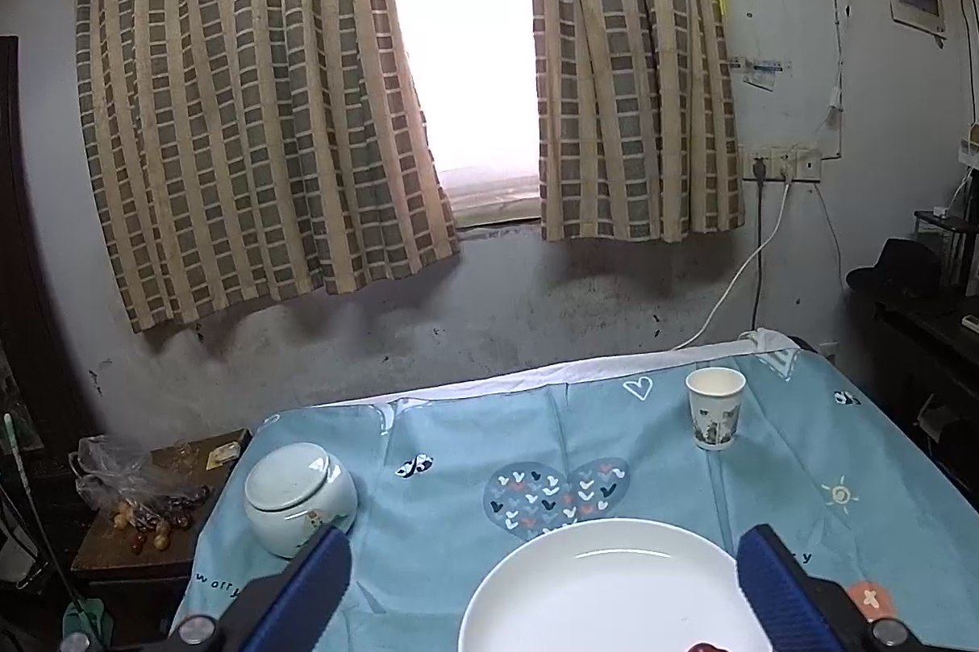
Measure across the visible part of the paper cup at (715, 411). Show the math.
Real size: about 10.1 cm
Edge pixels: (715, 367), (715, 450)
Size in the image = 450 - 367 = 83 px
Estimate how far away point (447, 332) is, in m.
1.20
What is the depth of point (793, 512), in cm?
47.1
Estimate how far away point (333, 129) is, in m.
0.83
